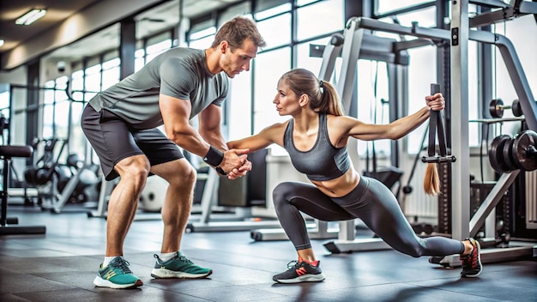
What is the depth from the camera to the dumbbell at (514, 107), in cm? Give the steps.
Opposite edges: (489, 109), (521, 107)
Physical span parallel to the image plane ~ 21.0 cm
Span in the image = sqrt((521 - 489)**2 + (109 - 107)**2) = 32 px
Focal length ~ 630 px
Depth = focal length * physical span / span in the image = 630 * 21.0 / 32 = 413.4 cm
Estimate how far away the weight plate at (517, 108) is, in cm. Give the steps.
Opposite edges: (514, 100), (519, 116)
Physical span parallel to the image plane ~ 11.3 cm
Span in the image = sqrt((519 - 514)**2 + (116 - 100)**2) = 17 px
Depth = focal length * physical span / span in the image = 630 * 11.3 / 17 = 418.8 cm
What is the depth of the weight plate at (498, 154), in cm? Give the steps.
Opposite edges: (499, 135), (500, 173)
Physical span parallel to the image plane ~ 21.9 cm
Span in the image = sqrt((500 - 499)**2 + (173 - 135)**2) = 38 px
Depth = focal length * physical span / span in the image = 630 * 21.9 / 38 = 363.1 cm
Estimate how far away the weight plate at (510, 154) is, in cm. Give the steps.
Opposite edges: (507, 138), (512, 170)
Physical span parallel to the image plane ~ 18.2 cm
Span in the image = sqrt((512 - 507)**2 + (170 - 138)**2) = 32 px
Depth = focal length * physical span / span in the image = 630 * 18.2 / 32 = 358.3 cm
